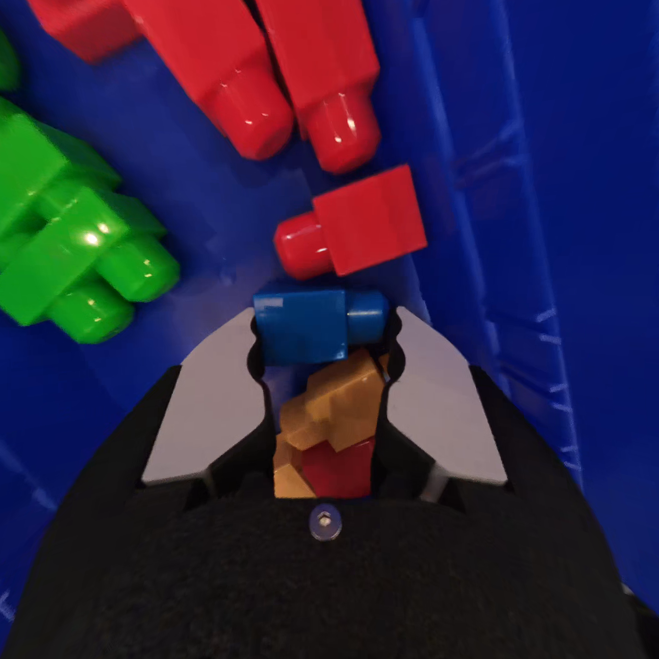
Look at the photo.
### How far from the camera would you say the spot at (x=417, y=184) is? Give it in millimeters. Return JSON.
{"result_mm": 108}

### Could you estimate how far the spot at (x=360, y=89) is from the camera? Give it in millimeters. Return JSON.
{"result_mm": 99}

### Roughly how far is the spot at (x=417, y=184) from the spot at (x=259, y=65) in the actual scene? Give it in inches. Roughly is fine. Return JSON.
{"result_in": 3}

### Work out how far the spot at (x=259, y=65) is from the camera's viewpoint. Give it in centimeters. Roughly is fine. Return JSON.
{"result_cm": 10}

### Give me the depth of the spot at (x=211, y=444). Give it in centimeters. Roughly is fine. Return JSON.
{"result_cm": 7}

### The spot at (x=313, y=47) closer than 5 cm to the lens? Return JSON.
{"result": false}

